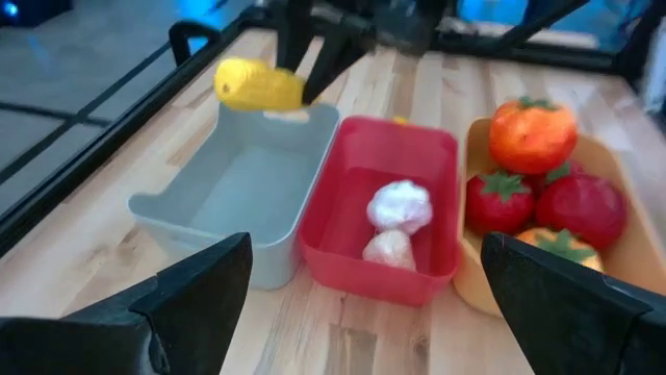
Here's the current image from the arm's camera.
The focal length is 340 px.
Input: if the hand moves 0.1 metres straight ahead, does it still fall short of the red tomato at (x=581, y=204)
Output: yep
Input: What's the distance from the claw tips to the black frame rail at (x=19, y=219)? I need it in m.
Output: approx. 0.387 metres
Input: Would you say the red tomato at (x=581, y=204) is left or right of the gripper?
Output: right
